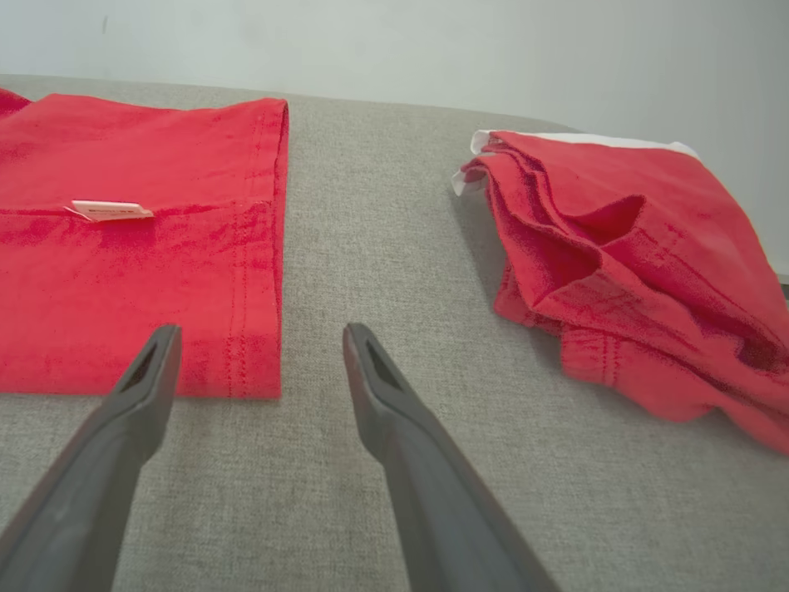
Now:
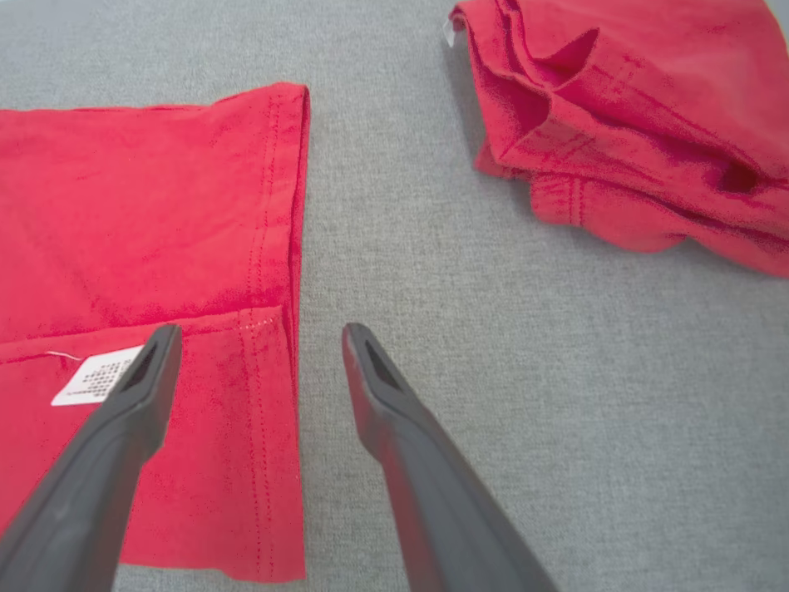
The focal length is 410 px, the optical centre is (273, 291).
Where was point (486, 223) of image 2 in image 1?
[511, 370]
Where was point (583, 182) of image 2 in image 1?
[618, 341]
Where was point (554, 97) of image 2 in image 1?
[602, 253]
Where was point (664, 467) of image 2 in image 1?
out of view
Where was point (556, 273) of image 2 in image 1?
[588, 435]
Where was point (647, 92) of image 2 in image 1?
[686, 262]
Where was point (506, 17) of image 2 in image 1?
[530, 176]
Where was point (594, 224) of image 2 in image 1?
[629, 386]
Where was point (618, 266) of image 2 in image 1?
[645, 433]
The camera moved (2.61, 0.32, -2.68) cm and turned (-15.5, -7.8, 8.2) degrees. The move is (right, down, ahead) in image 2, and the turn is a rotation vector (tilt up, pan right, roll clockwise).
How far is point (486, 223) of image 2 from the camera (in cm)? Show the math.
In image 1: (511, 370)
Lens distortion: small
Without the rotation = (511, 370) rotated by (15.5, 7.8, -8.2) degrees = (593, 218)
Parallax in x = 593 - 486 = 107 px
Pixels from centre = 593 - 273 = 320 px
Depth = (focal length × move right - pixels from centre × move ahead) / parallax = (410 × 2.61 - 320 × (-2.68)) / 107 = (1070.1 - (-857.6)) / 107 = 1927.7 / 107 = 18.0 cm
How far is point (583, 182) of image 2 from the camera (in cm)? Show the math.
In image 1: (618, 341)
Lens distortion: too large to triangulate
Estimated depth ≈ 15.2 cm
